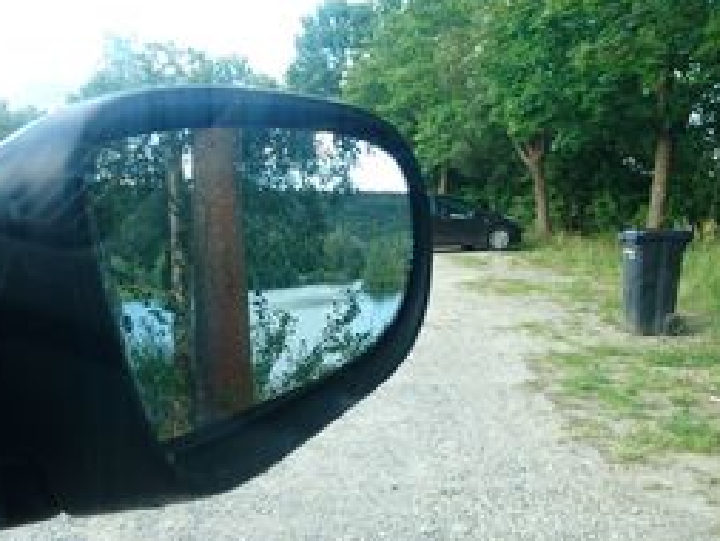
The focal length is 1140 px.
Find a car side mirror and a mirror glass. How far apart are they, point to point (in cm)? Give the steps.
Car side mirror: pixel (146, 306), depth ≈ 51.1 cm
Mirror glass: pixel (246, 260), depth ≈ 55.8 cm
Gap in the image plane ≈ 4.8 cm
Depth gap = 55.8 - 51.1 = 4.7 cm
Distance = √(gap in the image plane² + depth gap²) = √(4.8² + 4.7²) = 6.7 cm
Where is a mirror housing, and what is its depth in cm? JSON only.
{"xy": [58, 345], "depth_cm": 44.9}
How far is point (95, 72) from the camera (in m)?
0.563
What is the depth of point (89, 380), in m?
0.456
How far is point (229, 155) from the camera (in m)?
0.537
